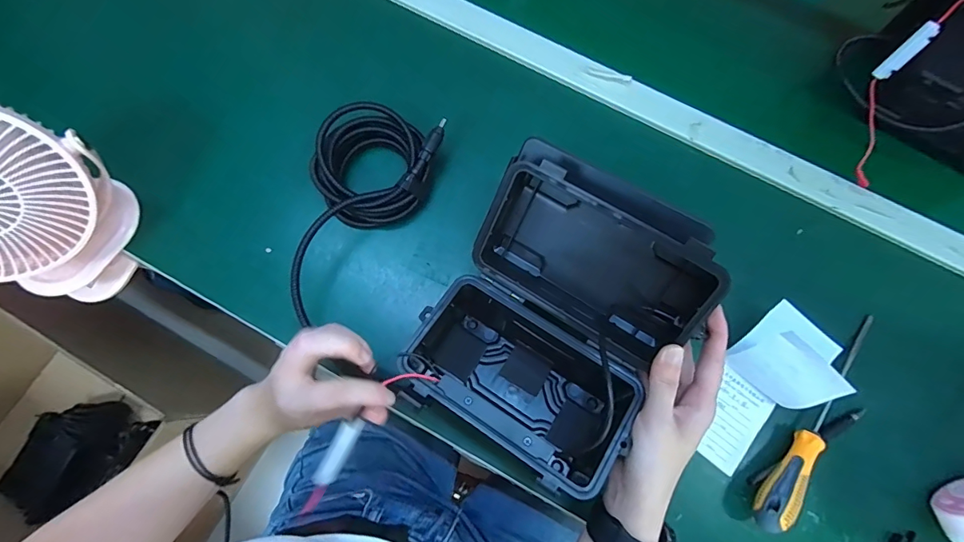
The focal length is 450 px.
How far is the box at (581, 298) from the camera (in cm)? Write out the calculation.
Opposite edges: (639, 191), (492, 440)
Actual span across the view ≈ 24.2 cm
Apparent span = √((639 − 492)² + (440 − 191)²) = 289 px
Distance from the camera = focal length × actual span / apparent span = 450 × 24.2 / 289 = 37.7 cm
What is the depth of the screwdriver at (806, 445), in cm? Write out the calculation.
Opposite edges: (872, 321), (753, 517)
Actual span across the view ≈ 21.3 cm
Apparent span = √((872 − 753)² + (517 − 321)²) = 229 px
Distance from the camera = focal length × actual span / apparent span = 450 × 21.3 / 229 = 41.9 cm
